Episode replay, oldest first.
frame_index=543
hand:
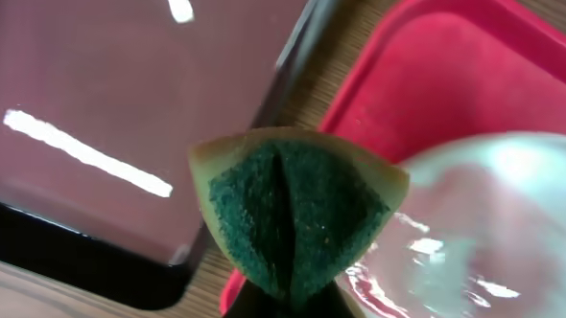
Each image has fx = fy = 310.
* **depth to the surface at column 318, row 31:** 18.5 centimeters
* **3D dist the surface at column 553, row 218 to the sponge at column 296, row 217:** 19.8 centimeters
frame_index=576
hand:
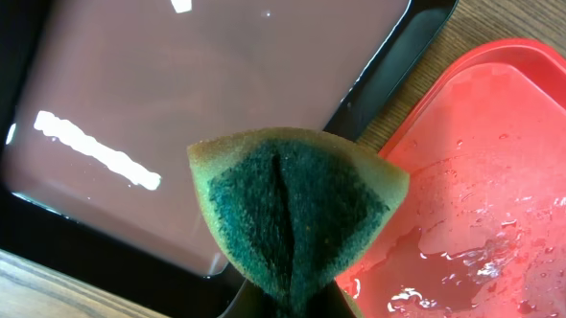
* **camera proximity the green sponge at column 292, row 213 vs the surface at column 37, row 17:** the green sponge at column 292, row 213
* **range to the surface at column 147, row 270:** 23.3 centimeters
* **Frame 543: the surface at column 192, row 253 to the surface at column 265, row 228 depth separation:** 17.1 centimeters
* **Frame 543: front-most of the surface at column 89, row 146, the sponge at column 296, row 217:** the sponge at column 296, row 217
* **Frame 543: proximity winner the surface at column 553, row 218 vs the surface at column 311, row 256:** the surface at column 311, row 256
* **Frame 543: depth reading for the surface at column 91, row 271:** 22.0 centimeters
